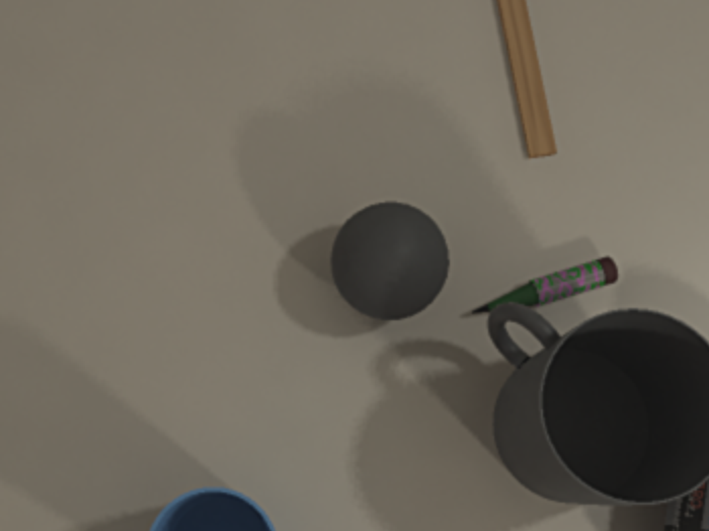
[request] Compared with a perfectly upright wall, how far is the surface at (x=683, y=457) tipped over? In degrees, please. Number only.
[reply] 1
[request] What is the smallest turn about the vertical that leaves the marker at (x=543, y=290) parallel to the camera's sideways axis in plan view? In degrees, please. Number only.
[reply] 18
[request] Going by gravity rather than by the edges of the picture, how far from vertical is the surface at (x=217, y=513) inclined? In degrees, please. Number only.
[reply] 90
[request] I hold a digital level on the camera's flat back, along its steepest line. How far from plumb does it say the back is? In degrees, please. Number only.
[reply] 76
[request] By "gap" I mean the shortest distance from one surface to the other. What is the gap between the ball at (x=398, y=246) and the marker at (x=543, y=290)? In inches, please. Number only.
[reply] 1.1
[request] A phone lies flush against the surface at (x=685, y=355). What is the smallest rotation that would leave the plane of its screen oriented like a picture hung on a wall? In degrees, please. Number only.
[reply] 0
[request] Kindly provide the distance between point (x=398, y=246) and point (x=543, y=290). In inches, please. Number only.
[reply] 4.1
